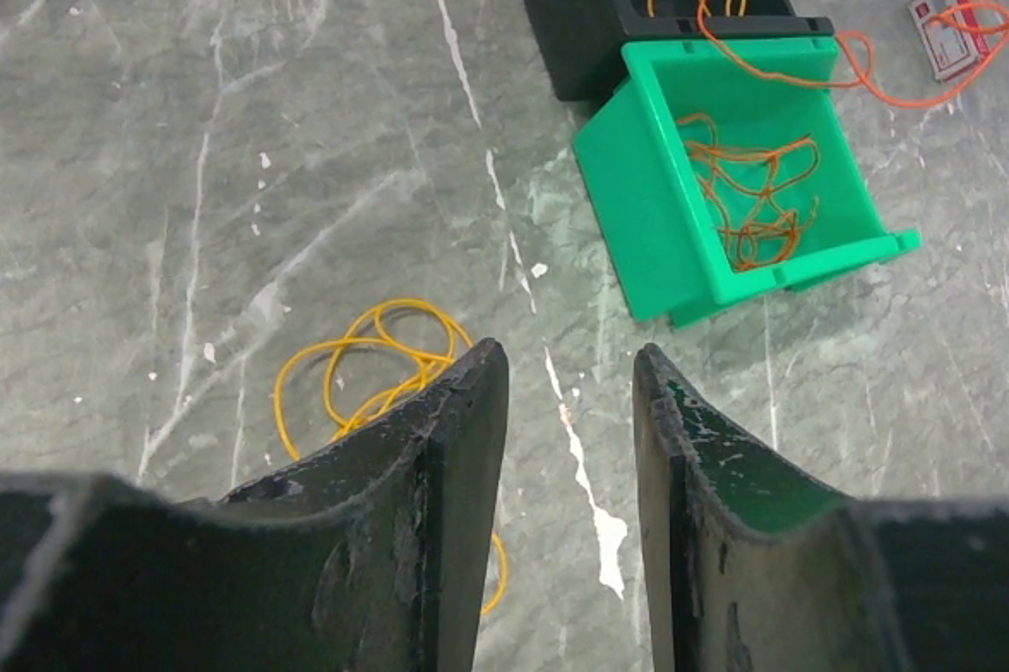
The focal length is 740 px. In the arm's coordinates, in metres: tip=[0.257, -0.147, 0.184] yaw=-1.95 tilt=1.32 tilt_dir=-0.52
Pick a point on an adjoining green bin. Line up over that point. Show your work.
Adjoining green bin: pixel (658, 218)
Where the gripper would land: (369, 456)
Offset right in the picture ≈ 0.103 m
Offset up in the picture ≈ 0.107 m
Picture right, in the arm's axes = (cos(yaw), sin(yaw)) = (cos(-1.95), sin(-1.95)) = (-0.370, -0.929)
Picture up, in the arm's axes = (-sin(yaw), cos(yaw)) = (0.929, -0.370)
Move = offset right · picture right + offset up · picture up = 0.103 · (-0.370, -0.929) + 0.107 · (0.929, -0.370) = (0.061, -0.135) m
Target = tip + move = (0.257, -0.147) + (0.061, -0.135) = (0.318, -0.282) m
Distance to move = √(0.061² + (-0.135)²) = 0.148 m
Already lined up (within 0.02 m)? 0.148 ≥ 0.02, so no
